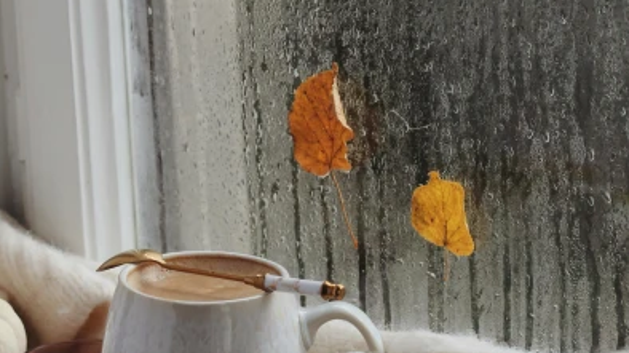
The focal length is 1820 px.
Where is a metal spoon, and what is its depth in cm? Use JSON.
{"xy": [230, 277], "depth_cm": 93.3}
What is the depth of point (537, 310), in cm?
97.6
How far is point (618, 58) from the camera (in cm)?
92.4
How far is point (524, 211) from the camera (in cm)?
97.1
